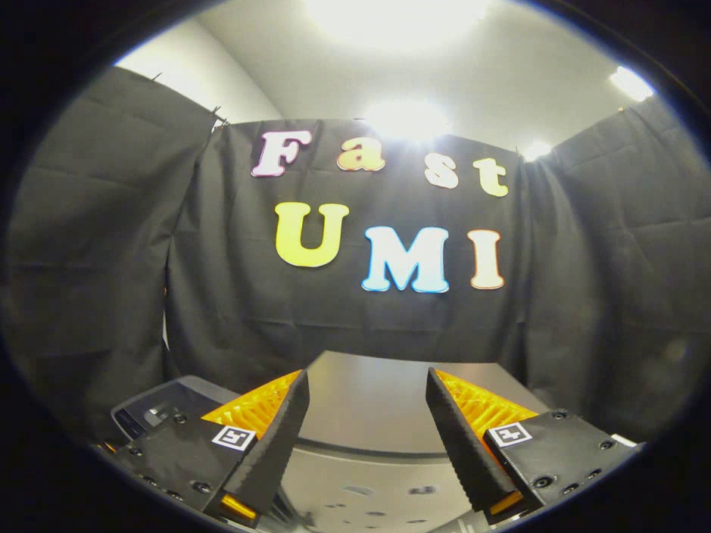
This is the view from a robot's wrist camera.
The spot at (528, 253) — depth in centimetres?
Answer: 98.5 cm
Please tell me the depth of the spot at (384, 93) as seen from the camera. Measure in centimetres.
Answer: 191.7 cm
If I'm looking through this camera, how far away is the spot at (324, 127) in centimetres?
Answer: 112.5 cm
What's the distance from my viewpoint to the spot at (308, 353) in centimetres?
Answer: 96.0 cm
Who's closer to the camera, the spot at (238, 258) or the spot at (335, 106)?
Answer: the spot at (238, 258)
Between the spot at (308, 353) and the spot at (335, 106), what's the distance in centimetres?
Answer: 273.0 cm
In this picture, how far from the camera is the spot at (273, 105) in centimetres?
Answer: 206.3 cm
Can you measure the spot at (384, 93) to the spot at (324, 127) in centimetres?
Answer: 148.4 cm
